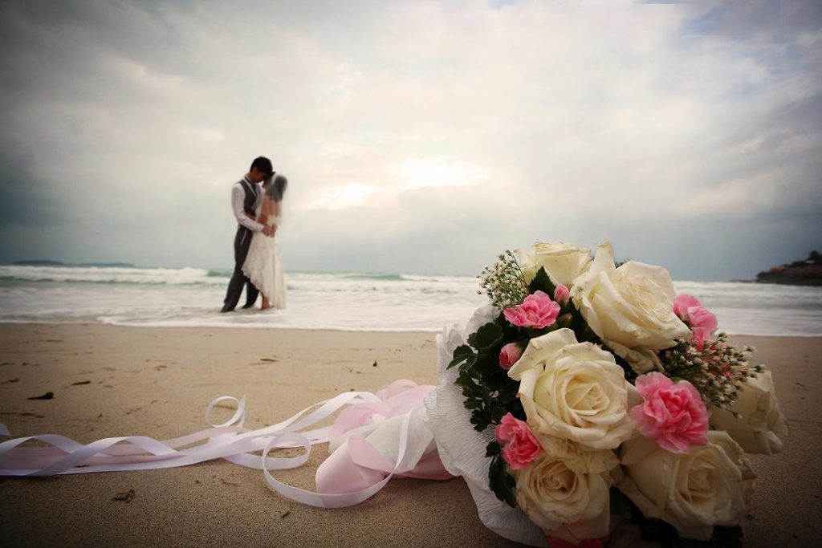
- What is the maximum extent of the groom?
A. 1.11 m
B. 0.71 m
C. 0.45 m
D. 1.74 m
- D.
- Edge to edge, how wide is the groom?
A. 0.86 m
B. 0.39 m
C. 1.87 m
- B.
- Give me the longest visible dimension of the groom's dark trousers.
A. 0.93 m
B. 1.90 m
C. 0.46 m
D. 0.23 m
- A.
